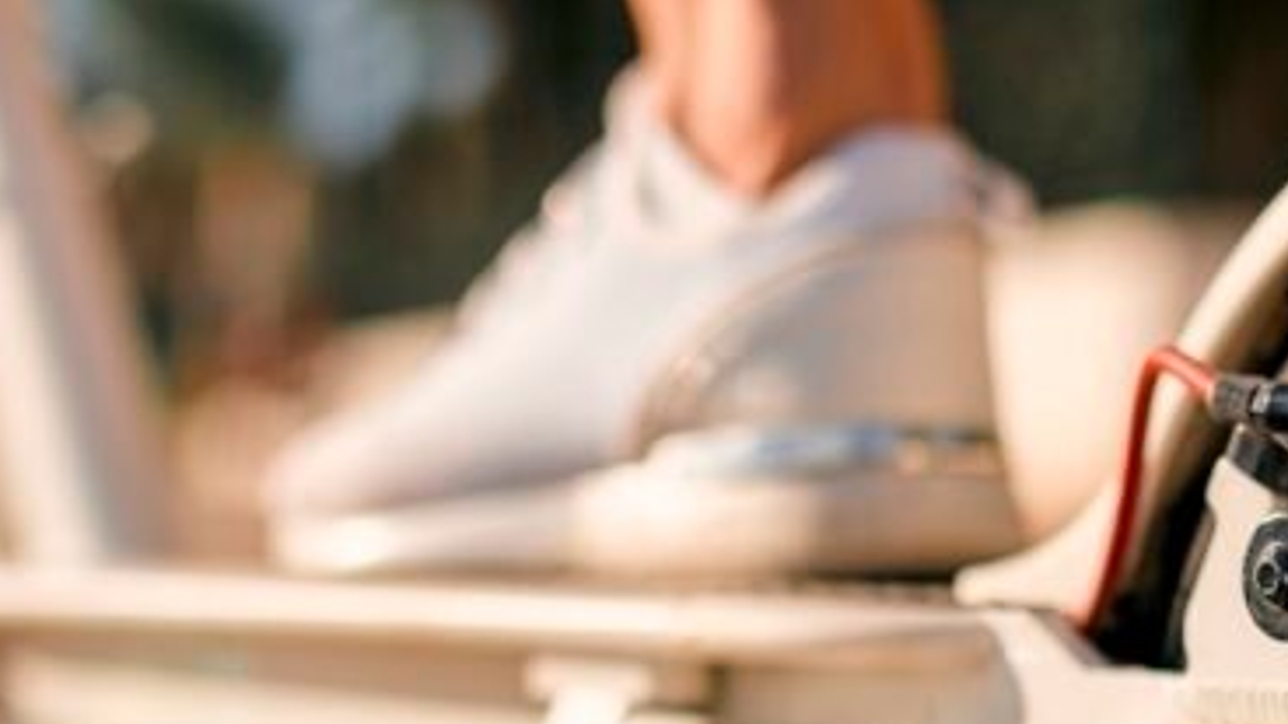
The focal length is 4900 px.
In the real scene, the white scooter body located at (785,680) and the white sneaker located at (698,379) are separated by 0.080 meters, point to point.
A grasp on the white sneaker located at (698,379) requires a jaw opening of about 0.119 meters.
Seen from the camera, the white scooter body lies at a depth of 1.084 meters.
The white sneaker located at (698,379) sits 1.120 meters from the camera.
